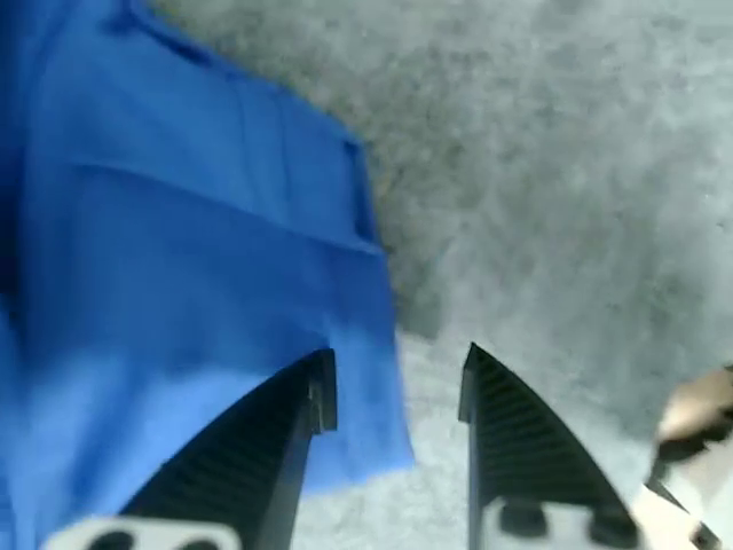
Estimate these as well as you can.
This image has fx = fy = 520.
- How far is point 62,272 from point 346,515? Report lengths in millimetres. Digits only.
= 105
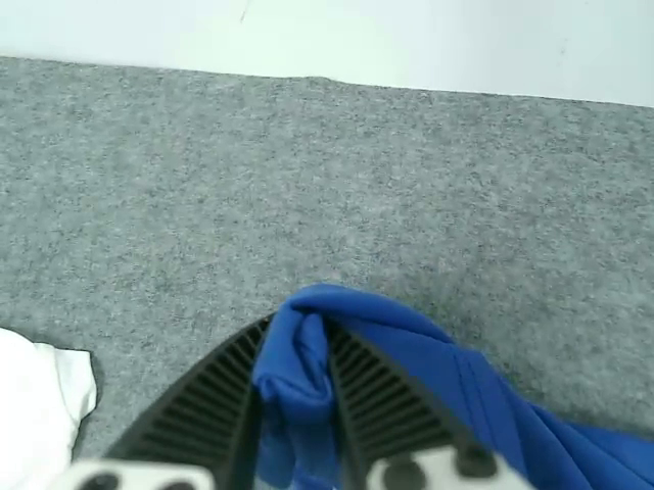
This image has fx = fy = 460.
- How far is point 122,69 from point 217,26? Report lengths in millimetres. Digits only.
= 96
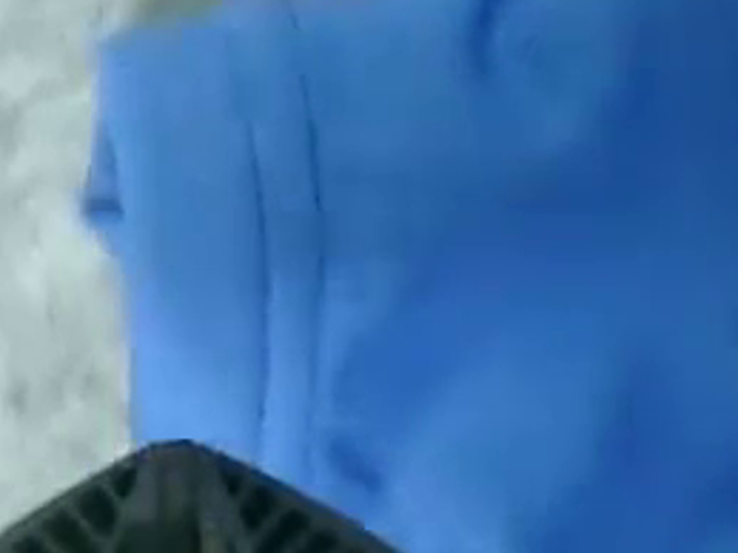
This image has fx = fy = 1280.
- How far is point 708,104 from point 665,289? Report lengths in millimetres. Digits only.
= 25
